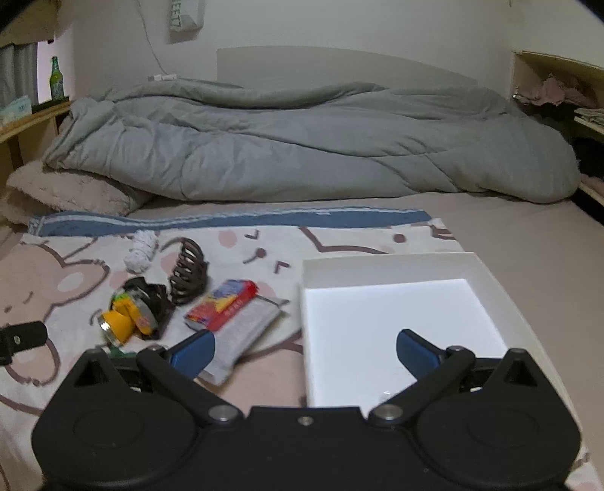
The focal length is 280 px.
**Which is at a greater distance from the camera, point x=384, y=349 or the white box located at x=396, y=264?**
The white box located at x=396, y=264

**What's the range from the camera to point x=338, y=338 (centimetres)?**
About 32.7 cm

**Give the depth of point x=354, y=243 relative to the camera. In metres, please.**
About 0.473 m

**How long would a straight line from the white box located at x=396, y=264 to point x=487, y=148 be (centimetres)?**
About 62.3 cm

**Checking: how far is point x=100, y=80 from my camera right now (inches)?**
About 31.3 in

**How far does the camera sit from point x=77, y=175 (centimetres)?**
About 48.5 cm

